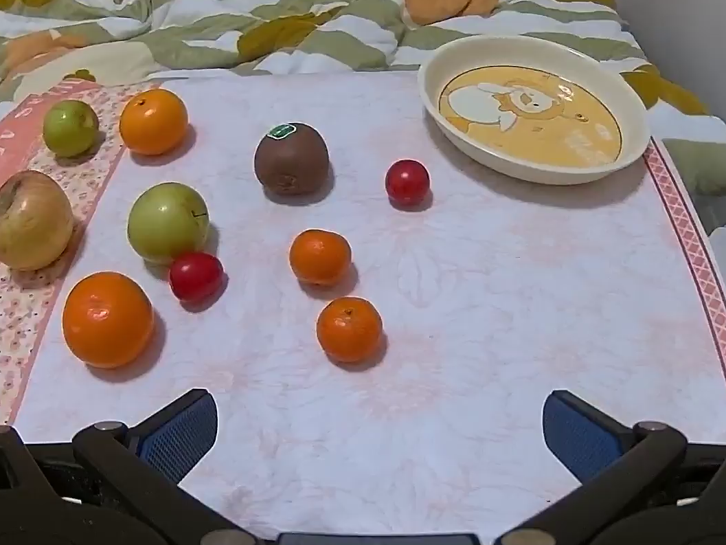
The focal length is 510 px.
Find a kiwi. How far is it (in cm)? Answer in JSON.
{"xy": [290, 159], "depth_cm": 34.1}
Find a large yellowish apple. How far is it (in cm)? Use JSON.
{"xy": [31, 220], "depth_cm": 28.9}
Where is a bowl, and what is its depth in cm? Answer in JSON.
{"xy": [470, 53], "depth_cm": 44.6}
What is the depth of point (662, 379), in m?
0.278
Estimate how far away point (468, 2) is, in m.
0.919
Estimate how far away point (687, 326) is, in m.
0.298
